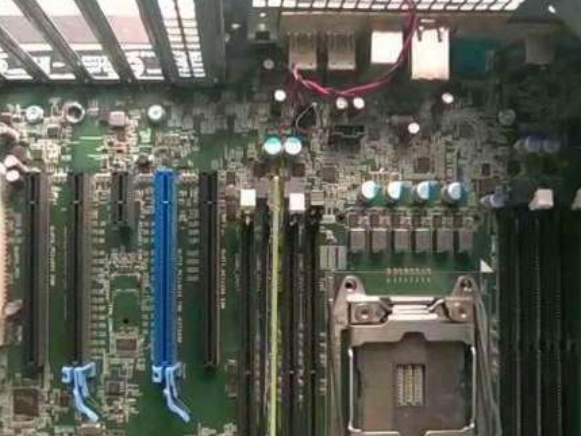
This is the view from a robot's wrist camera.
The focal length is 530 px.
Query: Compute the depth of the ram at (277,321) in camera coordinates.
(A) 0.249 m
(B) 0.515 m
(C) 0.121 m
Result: A
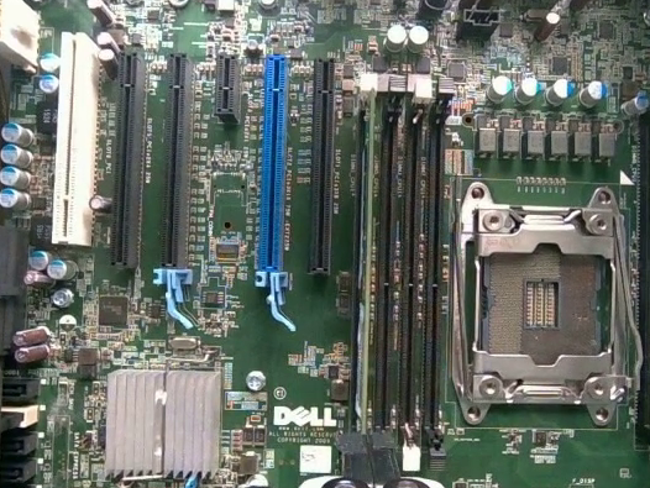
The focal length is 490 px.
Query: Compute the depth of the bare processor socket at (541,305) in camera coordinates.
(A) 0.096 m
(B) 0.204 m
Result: B
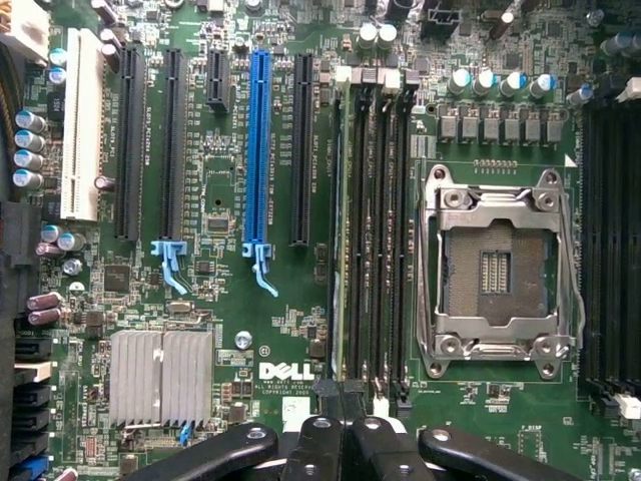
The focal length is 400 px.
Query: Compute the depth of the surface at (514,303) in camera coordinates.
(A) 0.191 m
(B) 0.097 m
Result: A
